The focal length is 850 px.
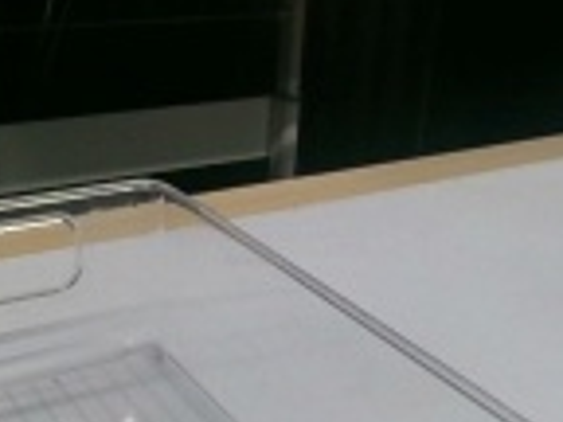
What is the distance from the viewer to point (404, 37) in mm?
2211

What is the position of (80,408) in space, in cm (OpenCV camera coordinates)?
(-7.9, 7.7, 32.0)

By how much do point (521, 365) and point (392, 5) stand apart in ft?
6.18

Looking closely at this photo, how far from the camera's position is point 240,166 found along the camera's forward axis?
7.433 ft

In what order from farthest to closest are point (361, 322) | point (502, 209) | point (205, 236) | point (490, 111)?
point (490, 111) > point (502, 209) > point (205, 236) > point (361, 322)

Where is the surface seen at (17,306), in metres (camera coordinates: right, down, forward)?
(-0.119, 0.043, 0.369)

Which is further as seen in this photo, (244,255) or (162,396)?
(162,396)

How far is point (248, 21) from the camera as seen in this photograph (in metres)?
2.10

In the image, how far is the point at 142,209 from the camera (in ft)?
1.10

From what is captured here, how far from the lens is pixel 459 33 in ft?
5.50

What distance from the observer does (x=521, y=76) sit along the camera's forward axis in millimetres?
1475

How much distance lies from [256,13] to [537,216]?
162.9 cm

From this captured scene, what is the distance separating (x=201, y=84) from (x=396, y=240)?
1655 mm

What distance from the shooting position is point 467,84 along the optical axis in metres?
1.64

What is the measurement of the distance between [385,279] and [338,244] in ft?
0.17

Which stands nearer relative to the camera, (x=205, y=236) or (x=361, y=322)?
(x=361, y=322)

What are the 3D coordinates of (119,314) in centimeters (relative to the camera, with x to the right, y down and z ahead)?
(-7.2, 4.6, 36.8)

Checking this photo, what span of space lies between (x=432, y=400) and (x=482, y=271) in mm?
259

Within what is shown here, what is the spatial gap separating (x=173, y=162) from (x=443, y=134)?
705 mm

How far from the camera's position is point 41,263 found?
34.5 cm

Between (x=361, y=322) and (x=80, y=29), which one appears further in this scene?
(x=80, y=29)

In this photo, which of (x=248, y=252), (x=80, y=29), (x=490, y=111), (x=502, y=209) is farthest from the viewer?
(x=80, y=29)

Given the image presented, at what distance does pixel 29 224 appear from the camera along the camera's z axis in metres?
0.32
